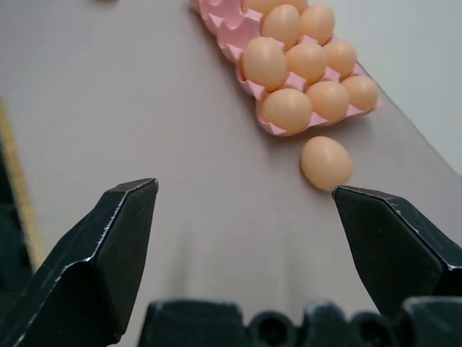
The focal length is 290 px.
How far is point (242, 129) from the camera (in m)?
0.262
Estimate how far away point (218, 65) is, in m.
0.303
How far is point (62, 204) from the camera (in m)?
0.191
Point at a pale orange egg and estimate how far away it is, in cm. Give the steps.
Pixel: (326, 163)
Opposite edges: (309, 180), (342, 147)
Size in the image = sqrt((342 - 309)^2 + (180 - 147)^2) = 47 px
True size ≈ 3.8 cm
Distance from the camera = focal length * true size / size in the image = 290 * 3.8 / 47 = 23.4 cm
